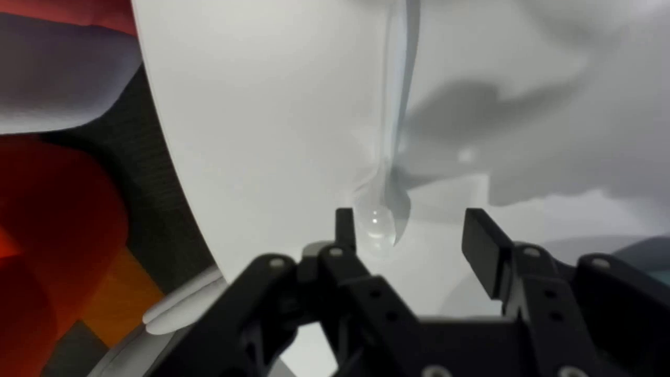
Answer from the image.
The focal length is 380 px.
distance the tabletop located at 261,130 and the white spoon located at 389,128
Roughly is fine. Roughly 7 cm
Where along the depth axis is the white spoon located at 389,128, counting from the camera? Roughly is fine. Roughly 19 cm
Which is further off, the tabletop located at 261,130 or the point at 91,18? The point at 91,18
